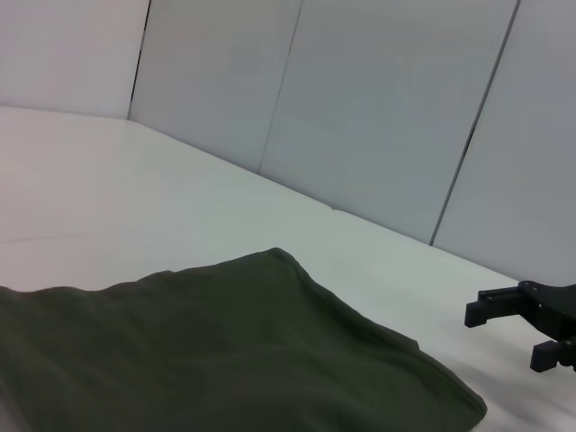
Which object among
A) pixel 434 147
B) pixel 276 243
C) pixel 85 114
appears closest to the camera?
pixel 276 243

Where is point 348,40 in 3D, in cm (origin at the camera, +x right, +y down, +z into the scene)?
(11.7, -31.4, 96.2)

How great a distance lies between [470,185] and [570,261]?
180 millimetres

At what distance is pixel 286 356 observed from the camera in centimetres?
42.5

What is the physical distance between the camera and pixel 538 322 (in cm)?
48.5

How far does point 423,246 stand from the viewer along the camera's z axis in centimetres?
89.7

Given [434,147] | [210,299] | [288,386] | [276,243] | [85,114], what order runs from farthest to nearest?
[85,114] > [434,147] > [276,243] > [210,299] > [288,386]

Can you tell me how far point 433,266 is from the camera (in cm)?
79.2

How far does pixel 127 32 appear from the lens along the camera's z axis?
1.17 meters

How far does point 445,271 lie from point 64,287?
53.4cm

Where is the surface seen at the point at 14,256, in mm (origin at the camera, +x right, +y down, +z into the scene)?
(-227, 32, 471)

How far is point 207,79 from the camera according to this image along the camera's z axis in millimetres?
1139

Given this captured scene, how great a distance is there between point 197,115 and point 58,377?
0.89 m

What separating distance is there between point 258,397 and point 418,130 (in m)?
0.65

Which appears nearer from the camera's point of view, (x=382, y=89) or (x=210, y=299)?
(x=210, y=299)

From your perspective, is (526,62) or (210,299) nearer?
(210,299)

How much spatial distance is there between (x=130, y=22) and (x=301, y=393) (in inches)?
39.76

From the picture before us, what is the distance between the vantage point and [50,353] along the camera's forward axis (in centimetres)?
35.4

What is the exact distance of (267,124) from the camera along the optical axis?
1070 millimetres

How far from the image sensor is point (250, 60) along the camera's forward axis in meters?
1.08

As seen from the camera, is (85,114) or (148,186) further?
(85,114)

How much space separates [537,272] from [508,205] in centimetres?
10.8

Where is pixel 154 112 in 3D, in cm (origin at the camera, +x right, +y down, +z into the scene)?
(-28.3, -23.7, 122.3)
